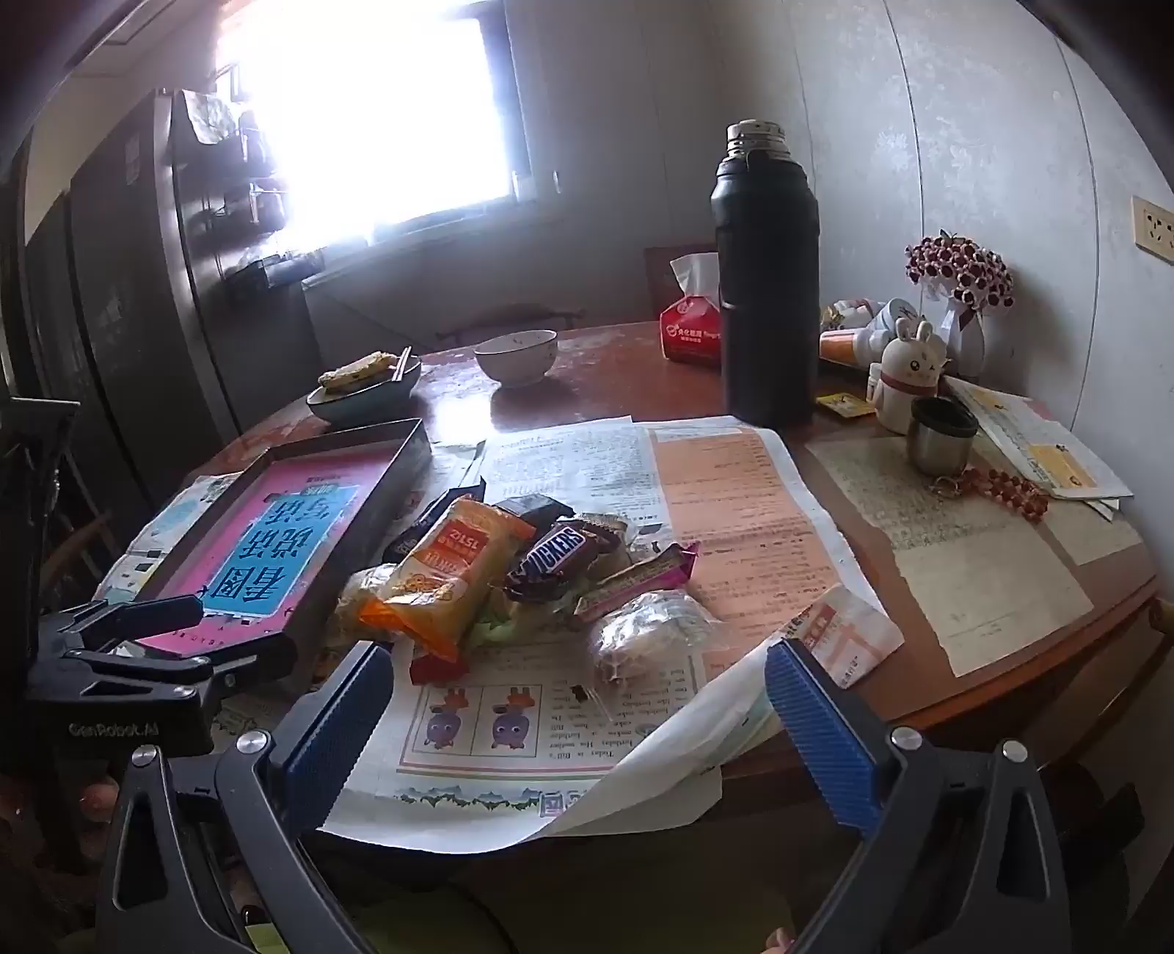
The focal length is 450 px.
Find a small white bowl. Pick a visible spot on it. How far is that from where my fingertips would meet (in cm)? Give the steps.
Where the fingertips would meet: at (586, 637), depth ≈ 12.9 cm
Small white bowl: at (519, 359), depth ≈ 54.1 cm
Ahead = object depth - fingertip depth = 54.1 - 12.9 = 41.2 cm
Right of the fingertips ≈ -8.0 cm
Down from the fingertips ≈ -23.1 cm
Distance = √(ahead² + right² + down²) = √(41.2² + (-8.0)² + (-23.1)²) = 47.9 cm
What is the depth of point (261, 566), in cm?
30.5
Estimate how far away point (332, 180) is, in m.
1.086
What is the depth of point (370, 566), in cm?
30.7
